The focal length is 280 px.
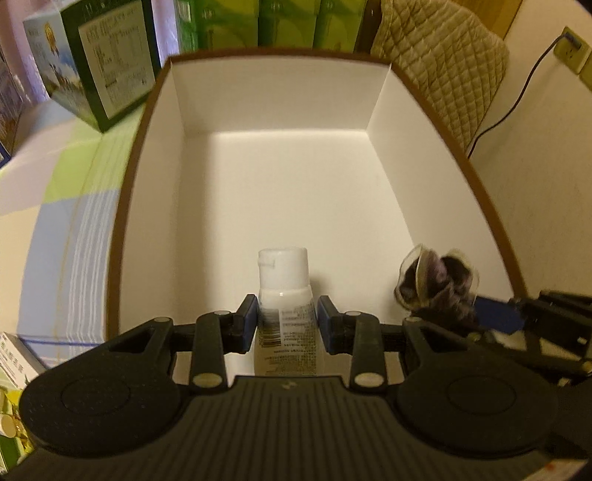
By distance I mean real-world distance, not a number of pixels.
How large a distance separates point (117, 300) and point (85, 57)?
302 mm

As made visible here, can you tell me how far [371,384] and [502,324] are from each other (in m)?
0.124

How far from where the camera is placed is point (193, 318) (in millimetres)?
220

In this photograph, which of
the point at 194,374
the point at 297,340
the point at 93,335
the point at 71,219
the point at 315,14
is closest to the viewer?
the point at 194,374

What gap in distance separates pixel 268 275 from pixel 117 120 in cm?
34.8

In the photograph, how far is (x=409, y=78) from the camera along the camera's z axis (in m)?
0.245

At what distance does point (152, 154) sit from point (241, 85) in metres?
0.134

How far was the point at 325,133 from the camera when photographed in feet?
1.116

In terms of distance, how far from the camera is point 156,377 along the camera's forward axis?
0.057 metres

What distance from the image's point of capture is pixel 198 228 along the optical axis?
258mm

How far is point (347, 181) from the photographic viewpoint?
30.8 centimetres

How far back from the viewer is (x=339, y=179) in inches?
12.08

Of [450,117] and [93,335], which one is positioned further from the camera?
[450,117]

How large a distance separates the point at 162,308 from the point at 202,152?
0.632 ft

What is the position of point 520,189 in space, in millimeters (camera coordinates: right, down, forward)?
(578, -116, 508)

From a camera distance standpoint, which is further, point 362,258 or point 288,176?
point 288,176

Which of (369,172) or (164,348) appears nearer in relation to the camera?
(164,348)

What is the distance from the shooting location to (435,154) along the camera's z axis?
0.726ft

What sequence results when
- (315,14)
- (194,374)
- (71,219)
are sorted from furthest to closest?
1. (315,14)
2. (71,219)
3. (194,374)

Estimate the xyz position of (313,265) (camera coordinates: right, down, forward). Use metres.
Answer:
(0.022, 0.028, 0.256)

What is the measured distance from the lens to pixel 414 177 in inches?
10.32

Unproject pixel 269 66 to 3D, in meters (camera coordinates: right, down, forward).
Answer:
(-0.021, -0.174, 0.246)

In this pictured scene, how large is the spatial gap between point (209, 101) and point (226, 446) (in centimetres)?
30.8
